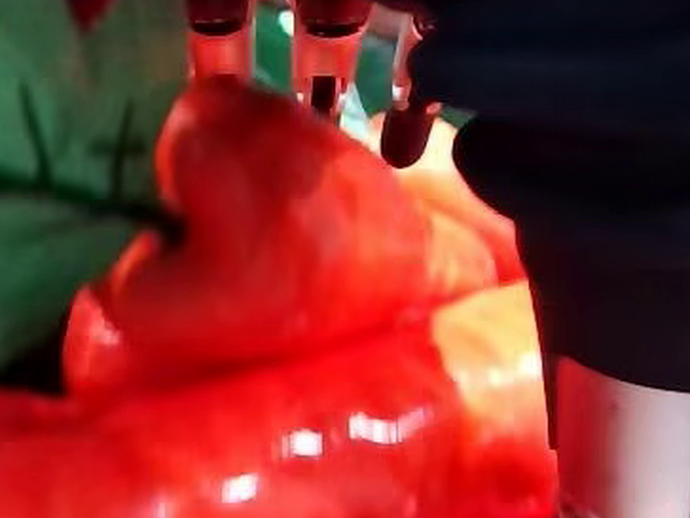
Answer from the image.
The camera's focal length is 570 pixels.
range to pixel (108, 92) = 124 mm.
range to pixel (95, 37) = 109 mm.
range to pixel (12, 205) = 84 mm.
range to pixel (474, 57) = 48 mm.
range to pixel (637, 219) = 48 mm.
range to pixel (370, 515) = 89 mm.
